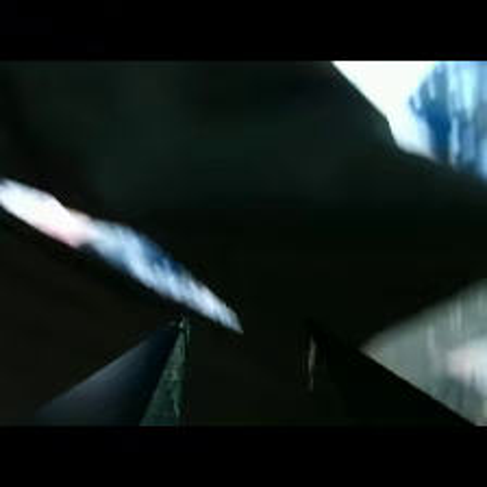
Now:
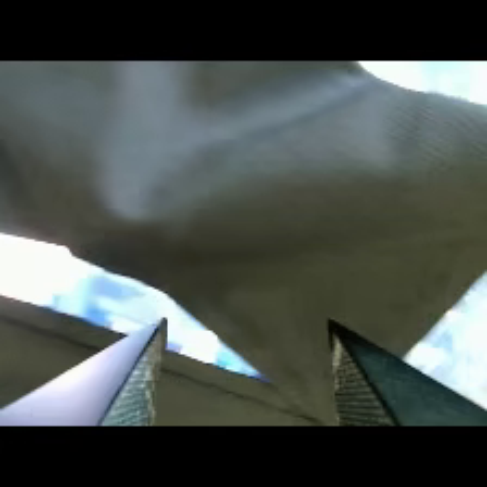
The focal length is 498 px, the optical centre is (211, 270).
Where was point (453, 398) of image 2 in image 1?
on the gripper
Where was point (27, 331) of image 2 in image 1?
[53, 251]
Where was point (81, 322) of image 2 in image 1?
[96, 253]
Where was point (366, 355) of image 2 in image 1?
on the gripper
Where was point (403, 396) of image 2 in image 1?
on the gripper
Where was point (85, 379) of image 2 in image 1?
on the gripper
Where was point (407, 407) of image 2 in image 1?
on the gripper
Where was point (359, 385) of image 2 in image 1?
on the gripper
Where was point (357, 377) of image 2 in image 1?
on the gripper
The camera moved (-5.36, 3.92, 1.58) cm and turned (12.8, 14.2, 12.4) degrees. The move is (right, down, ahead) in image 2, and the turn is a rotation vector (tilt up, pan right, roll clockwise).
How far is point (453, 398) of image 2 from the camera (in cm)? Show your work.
Match in image 1: it moves with the camera, so can't triangulate
Depth ≈ 11.8 cm
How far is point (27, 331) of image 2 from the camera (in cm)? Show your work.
Match in image 1: (53, 251)
Lens distortion: small
With the camera's turn undone = (53, 251) rotated by (-12.8, -14.2, -12.4) degrees = (-91, 423)
Parallax in x = -91 − 27 = -118 px
Pixels from centre = -91 − 211 = -302 px
Depth = (focal length × move right − pixels from centre × move ahead) / parallax = (498 × (-5.36) − (-302) × 1.58) / (-118) = (-2669.28 − (-477.16)) / (-118) = -2192.12 / (-118) = 18.6 cm
